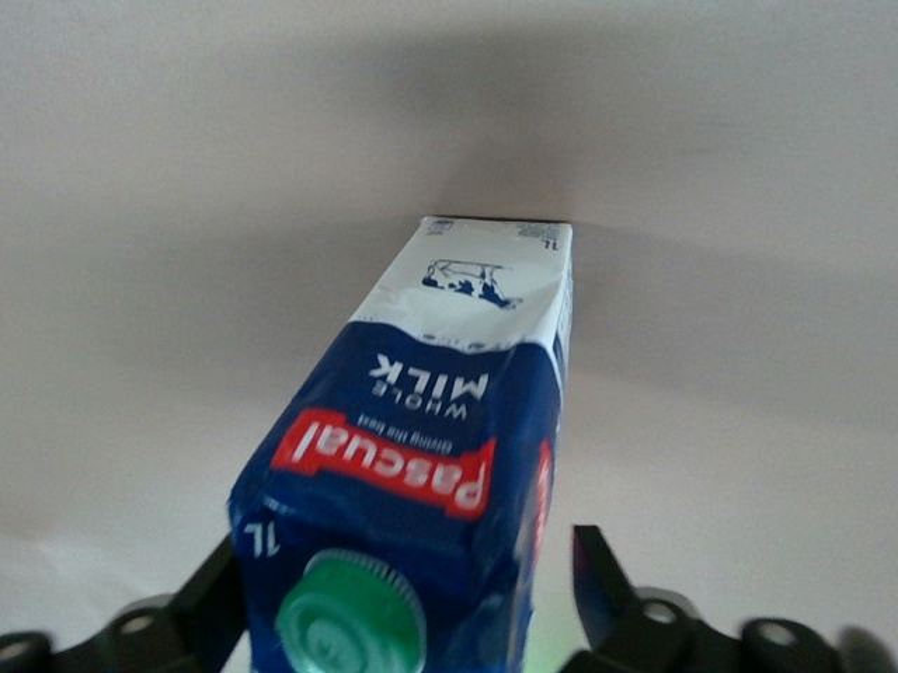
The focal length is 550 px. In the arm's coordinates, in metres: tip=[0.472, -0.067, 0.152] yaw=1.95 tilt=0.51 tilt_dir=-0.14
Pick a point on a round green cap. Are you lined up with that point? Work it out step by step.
Round green cap: pixel (351, 617)
Where the gripper would land: (507, 300)
Gap right in the picture ≈ 0.001 m
Gap up in the picture ≈ 0.026 m (measured in the arm's xy plane; from this camera angle, the point appears below the landing spot)
Picture right, in the arm's axes = (cos(yaw), sin(yaw)) = (cos(1.95), sin(1.95)) = (-0.370, 0.929)
Picture up, in the arm's axes = (-sin(yaw), cos(yaw)) = (-0.929, -0.370)
Move = gap right * picture right + gap up * picture up = 0.001 * (-0.370, 0.929) + 0.026 * (-0.929, -0.370) = (-0.025, -0.009) m
Goal = tip + move = (0.472, -0.067) + (-0.025, -0.009) = (0.447, -0.076) m
Distance to move = sqrt((-0.025)^2 + (-0.009)^2) = 0.027 m
Lined up (within 0.02 m)? 0.027 >= 0.02, so no
